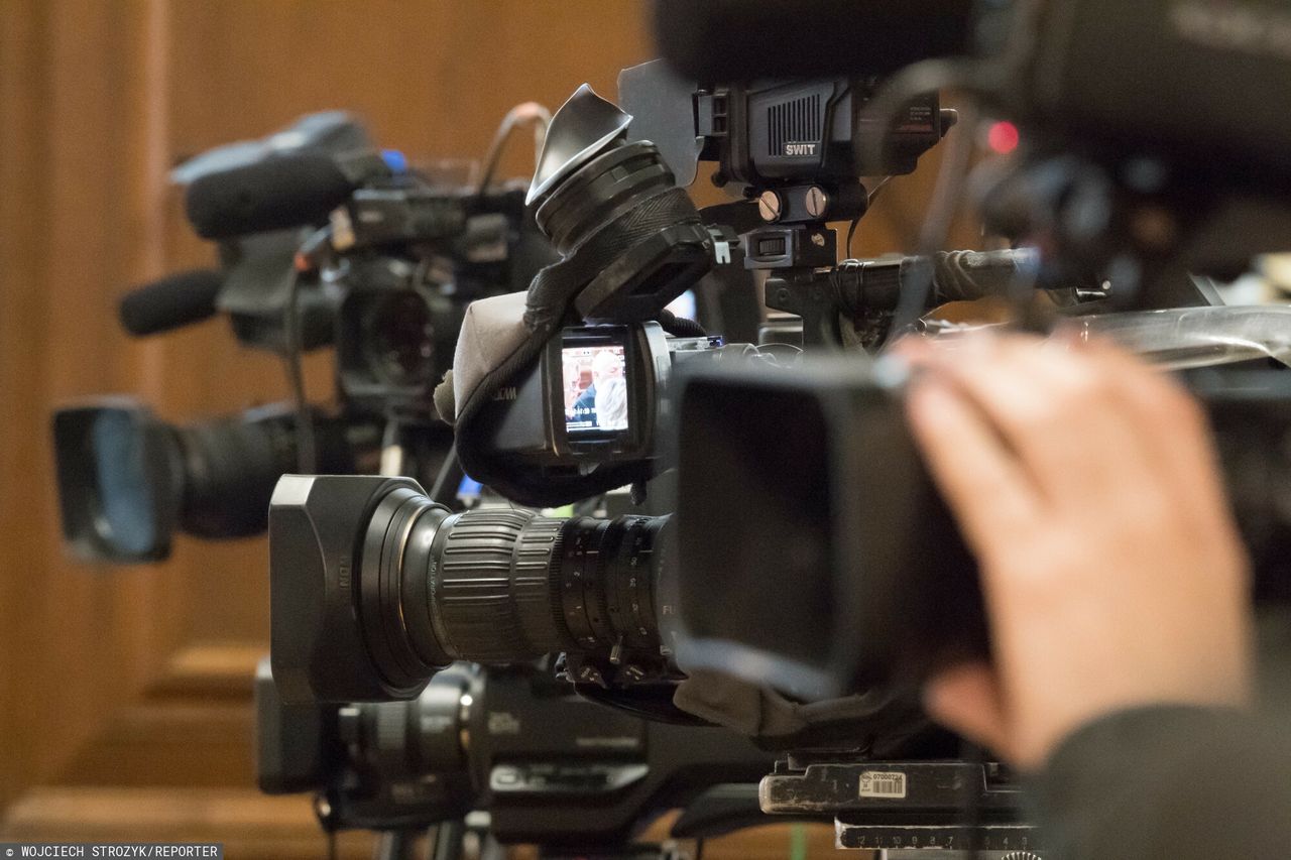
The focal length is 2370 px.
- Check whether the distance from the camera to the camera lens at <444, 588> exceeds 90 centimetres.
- Yes
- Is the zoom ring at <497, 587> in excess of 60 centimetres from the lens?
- Yes
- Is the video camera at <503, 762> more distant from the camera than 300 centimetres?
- No
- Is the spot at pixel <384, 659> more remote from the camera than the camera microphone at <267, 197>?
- No
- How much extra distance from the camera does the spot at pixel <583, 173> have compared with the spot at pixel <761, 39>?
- ~29.8 centimetres
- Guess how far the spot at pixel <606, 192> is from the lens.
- ~114.4 centimetres
